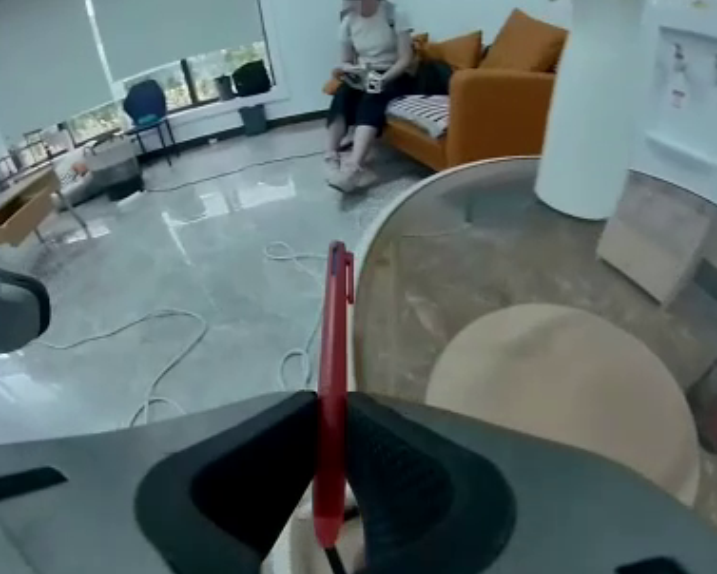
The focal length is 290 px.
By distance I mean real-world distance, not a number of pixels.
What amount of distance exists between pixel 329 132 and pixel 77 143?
3.251 m

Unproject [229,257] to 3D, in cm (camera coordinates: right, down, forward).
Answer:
(-48.8, -10.5, 102.1)

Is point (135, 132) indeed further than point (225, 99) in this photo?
No

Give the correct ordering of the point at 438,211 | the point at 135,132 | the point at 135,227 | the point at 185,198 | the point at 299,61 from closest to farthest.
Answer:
the point at 438,211 → the point at 135,227 → the point at 185,198 → the point at 135,132 → the point at 299,61

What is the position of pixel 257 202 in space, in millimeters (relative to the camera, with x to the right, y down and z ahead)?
(-508, -423, 1357)

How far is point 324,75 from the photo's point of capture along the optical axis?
2.471m

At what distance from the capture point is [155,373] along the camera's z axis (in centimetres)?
66.5

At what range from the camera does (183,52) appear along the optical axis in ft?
6.570

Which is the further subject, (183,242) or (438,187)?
(183,242)

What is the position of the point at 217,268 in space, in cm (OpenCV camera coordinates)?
(-51.3, -5.9, 98.0)

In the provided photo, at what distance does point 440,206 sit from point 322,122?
2.808 m

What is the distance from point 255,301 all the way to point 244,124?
2479 millimetres

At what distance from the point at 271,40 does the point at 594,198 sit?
10.315ft

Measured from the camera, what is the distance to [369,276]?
0.236 m

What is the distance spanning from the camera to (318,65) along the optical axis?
2397mm

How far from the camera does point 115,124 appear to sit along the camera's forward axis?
7.279ft

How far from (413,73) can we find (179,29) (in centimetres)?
246.9

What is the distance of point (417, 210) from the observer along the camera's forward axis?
300mm

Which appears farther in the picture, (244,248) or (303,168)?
(303,168)

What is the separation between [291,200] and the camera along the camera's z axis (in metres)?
1.331

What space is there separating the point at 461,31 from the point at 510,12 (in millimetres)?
412

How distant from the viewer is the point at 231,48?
2143mm

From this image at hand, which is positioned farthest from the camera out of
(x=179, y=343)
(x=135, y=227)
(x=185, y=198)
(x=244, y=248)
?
(x=185, y=198)
